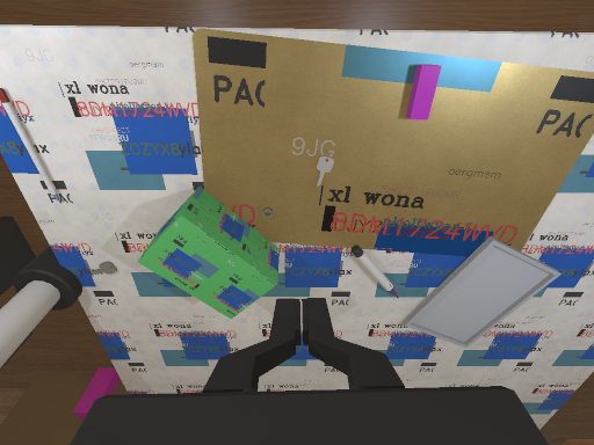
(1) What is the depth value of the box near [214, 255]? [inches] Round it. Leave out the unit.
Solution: 14
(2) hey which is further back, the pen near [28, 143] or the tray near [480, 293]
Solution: tray
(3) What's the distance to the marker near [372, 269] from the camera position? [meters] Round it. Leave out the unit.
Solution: 0.46
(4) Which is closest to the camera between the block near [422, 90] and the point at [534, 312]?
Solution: block near [422, 90]
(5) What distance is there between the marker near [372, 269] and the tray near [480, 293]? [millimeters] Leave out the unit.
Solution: 206
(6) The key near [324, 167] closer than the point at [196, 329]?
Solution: Yes
